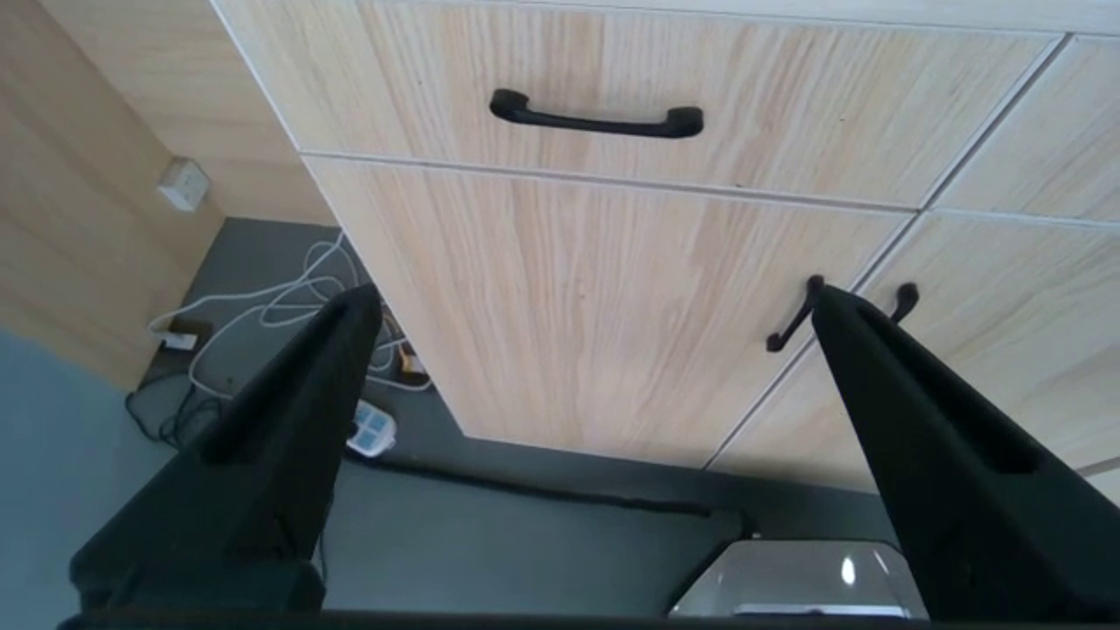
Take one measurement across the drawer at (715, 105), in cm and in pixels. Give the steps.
Actual span ≈ 40.8 cm
Endpoints: (259, 78), (984, 121)
Apparent span = √((984 − 259)² + (121 − 78)²) = 726 px
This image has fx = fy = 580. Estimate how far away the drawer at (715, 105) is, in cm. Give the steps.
Depth = focal length × actual span / apparent span = 580 × 40.8 / 726 = 32.6 cm
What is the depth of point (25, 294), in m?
0.890
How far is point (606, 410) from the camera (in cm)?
78.3
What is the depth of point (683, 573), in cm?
94.3
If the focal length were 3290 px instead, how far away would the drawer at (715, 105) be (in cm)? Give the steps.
Depth = focal length × actual span / apparent span = 3290 × 40.8 / 726 = 184.9 cm
